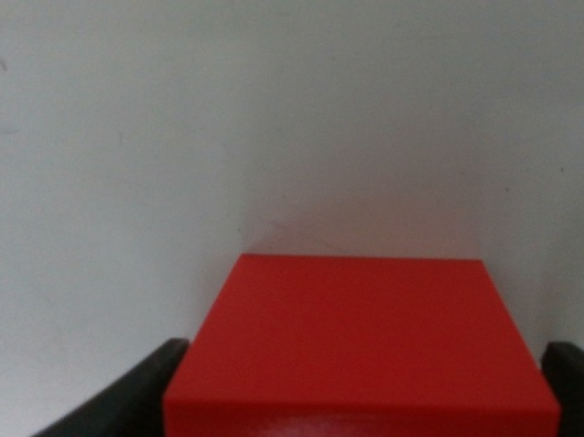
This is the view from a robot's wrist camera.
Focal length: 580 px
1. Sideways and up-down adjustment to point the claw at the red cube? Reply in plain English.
0.2 centimeters to the left and 2.3 centimeters up, then it's aligned.
